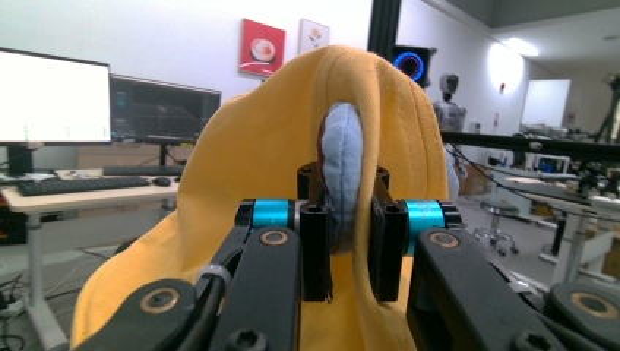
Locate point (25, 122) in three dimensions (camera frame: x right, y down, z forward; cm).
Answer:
(-110.7, -20.6, 122.6)

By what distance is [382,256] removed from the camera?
3.08 inches

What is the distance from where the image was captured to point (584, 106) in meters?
4.613

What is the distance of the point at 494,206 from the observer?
297.5cm

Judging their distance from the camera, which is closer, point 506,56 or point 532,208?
point 532,208

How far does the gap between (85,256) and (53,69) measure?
4.146 ft

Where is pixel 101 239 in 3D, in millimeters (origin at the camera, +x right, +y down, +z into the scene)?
(-1043, 320, 1576)

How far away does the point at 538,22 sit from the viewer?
482.9cm

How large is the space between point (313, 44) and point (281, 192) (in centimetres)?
372.2

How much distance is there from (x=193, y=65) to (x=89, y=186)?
1923 mm

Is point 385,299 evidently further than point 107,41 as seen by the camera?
No

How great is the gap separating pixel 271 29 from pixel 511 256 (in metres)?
3.145

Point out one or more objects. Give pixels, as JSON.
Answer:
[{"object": "yellow cloth", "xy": [249, 146]}]

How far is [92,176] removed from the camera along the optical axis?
145.5 cm

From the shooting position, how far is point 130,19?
251.2 cm

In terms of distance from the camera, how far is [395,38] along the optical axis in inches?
46.29

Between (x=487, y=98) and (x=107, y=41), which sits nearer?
(x=107, y=41)

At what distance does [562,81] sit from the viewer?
4.778m
